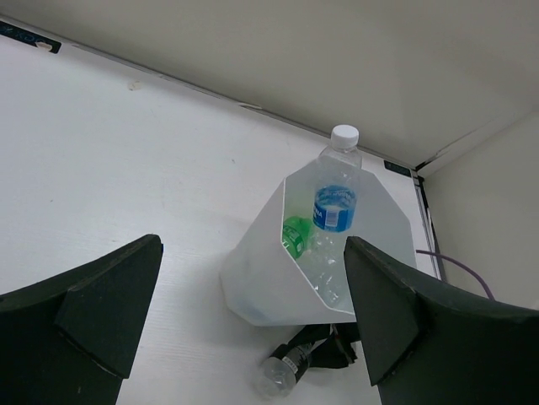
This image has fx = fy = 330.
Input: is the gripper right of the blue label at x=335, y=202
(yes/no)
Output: No.
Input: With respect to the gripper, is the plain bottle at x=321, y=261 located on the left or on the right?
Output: Right.
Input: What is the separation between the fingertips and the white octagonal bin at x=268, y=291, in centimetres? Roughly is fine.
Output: 30 centimetres.
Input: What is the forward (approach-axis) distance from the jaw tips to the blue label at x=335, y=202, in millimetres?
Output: 210 millimetres.
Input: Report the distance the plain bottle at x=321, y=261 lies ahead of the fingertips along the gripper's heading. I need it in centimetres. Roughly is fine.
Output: 19 centimetres.
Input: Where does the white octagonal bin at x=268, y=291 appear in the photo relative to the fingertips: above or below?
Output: Below.
